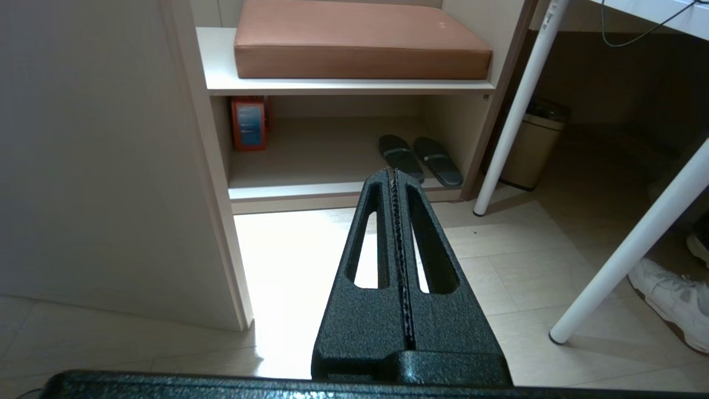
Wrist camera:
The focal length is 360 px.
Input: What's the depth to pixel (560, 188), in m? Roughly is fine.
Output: 1.34 metres
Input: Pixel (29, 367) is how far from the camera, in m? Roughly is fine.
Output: 0.76 metres
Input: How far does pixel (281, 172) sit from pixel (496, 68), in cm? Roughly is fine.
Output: 74 centimetres
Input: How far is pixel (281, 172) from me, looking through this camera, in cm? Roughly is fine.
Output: 122 centimetres
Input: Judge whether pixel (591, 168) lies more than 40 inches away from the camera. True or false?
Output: true
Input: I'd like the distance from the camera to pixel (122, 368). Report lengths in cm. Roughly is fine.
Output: 75 centimetres
